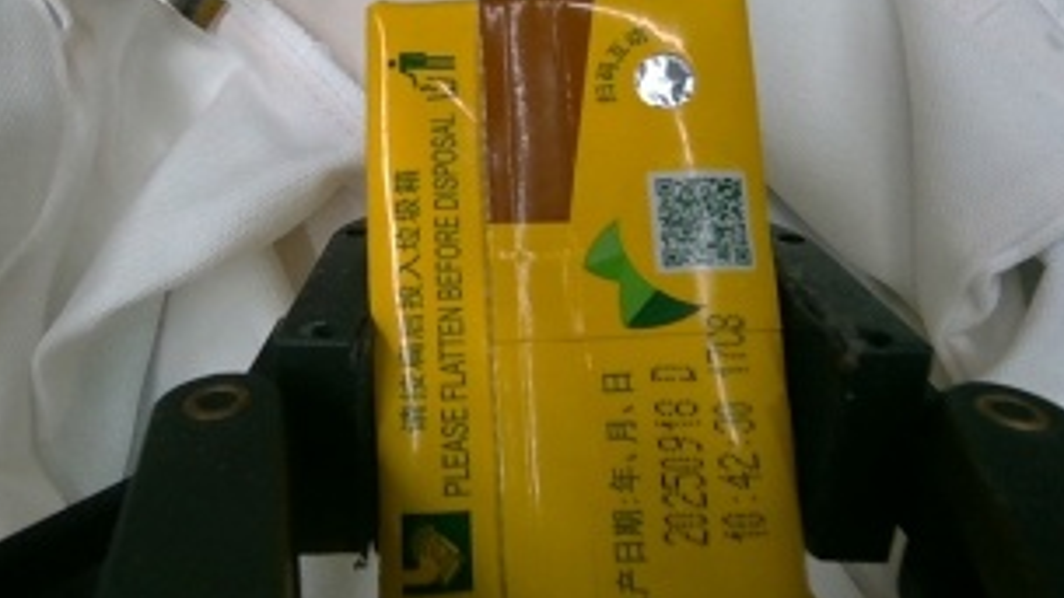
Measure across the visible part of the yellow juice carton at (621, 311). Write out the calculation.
Real span ~ 4.0 cm
Endpoints: (377, 322), (776, 305)
Span in pixels = sqrt((776 - 377)**2 + (322 - 305)**2) = 399 px
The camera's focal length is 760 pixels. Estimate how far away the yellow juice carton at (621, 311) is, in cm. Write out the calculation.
Distance = focal length * real span / span in pixels = 760 * 4.0 / 399 = 7.6 cm
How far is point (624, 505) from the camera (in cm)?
7.2
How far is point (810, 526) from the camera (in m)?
0.073
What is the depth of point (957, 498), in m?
0.060
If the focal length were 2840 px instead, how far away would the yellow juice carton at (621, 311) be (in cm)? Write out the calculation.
Distance = focal length * real span / span in pixels = 2840 * 4.0 / 399 = 28.5 cm
